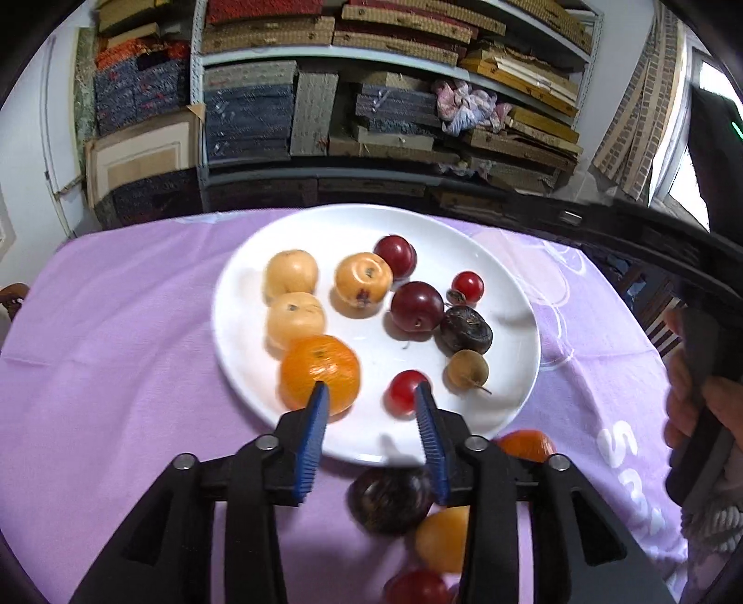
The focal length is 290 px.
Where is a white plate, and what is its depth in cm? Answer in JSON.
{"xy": [465, 242], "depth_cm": 28.2}
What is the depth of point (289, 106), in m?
0.927
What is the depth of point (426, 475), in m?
0.139
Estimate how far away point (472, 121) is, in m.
0.963
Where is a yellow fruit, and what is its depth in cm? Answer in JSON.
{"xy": [441, 541], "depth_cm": 10.2}
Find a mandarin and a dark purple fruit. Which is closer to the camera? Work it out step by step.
Mandarin: at (321, 372), depth ~ 14.3 cm
Dark purple fruit: at (466, 330), depth ~ 20.0 cm
Depths: 14.3 < 20.0
Answer: mandarin
